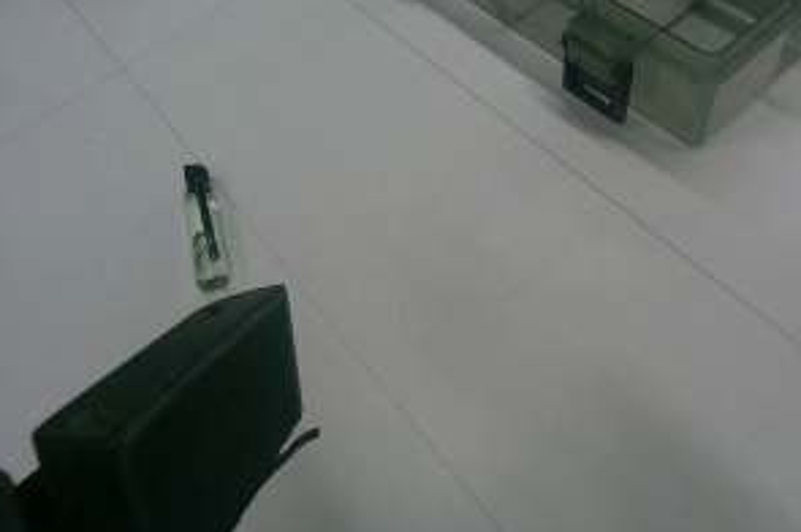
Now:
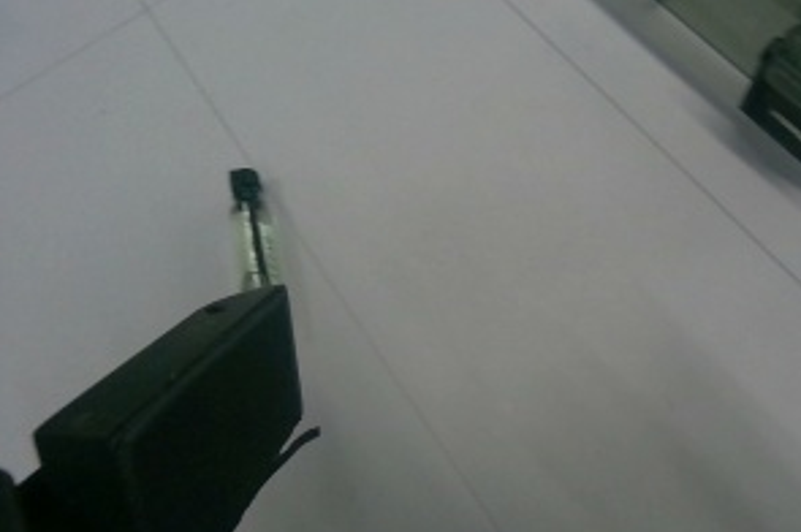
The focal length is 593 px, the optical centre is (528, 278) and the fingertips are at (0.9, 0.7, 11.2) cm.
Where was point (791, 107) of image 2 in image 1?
[591, 77]
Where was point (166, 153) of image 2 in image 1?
[137, 166]
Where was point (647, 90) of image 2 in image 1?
[501, 86]
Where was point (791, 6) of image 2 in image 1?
[572, 5]
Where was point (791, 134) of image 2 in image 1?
[600, 100]
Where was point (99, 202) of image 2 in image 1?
[82, 207]
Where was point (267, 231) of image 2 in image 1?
[215, 208]
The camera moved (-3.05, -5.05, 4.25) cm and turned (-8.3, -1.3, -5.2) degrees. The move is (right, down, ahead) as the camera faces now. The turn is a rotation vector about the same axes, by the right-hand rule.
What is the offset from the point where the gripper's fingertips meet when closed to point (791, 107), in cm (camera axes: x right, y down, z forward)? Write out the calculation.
Same point in image 1: (591, 77)
Lens distortion: small
With the camera's turn undone = (591, 77) rotated by (8.3, 1.3, 5.2) degrees = (632, -17)
Parallax in x = 632 - 791 = -159 px
Pixels from centre = 632 - 528 = 104 px
Depth = (focal length * move right - pixels from centre * move ahead) / parallax = (593 * (-3.05) - 104 * 4.25) / (-159) = (-1808.65 - 442) / (-159) = -2250.65 / (-159) = 14.2 cm
Right of the camera = (x - centre x) * depth / focal length = (791 - 528) * 14.2 / 593 = 6.3 cm
Down from the camera = (y - centre y) * depth / focal length = (107 - 278) * 14.2 / 593 = -4.1 cm
From the fingertips = (right, down, depth) - fingertips = (6.3, -4.1, 14.2) - (0.9, 0.7, 11.2) = (5.4, -4.8, 3.0) cm
Would closing now pinch that exact spot? no
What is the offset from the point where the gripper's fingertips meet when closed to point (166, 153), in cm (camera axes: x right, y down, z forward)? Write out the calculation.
Same point in image 1: (137, 166)
Lens distortion: small
With the camera's turn undone = (137, 166) rotated by (8.3, 1.3, 5.2) degrees = (156, 40)
Parallax in y = 40 - 153 = -113 px
Pixels from centre = 40 - 278 = -238 px
Depth = (focal length * move down - pixels from centre * move ahead) / parallax = (593 * (-5.05) - (-238) * 4.25) / (-113) = (-2994.65 - (-1011.5)) / (-113) = -1983.15 / (-113) = 17.6 cm
Right of the camera ~ -10.9 cm
Down from the camera ~ -3.8 cm
From the fingertips = (right, down, depth) - fingertips = (-10.9, -3.8, 17.6) - (0.9, 0.7, 11.2) = (-11.8, -4.5, 6.4) cm
Would closing now pinch that exact spot? no
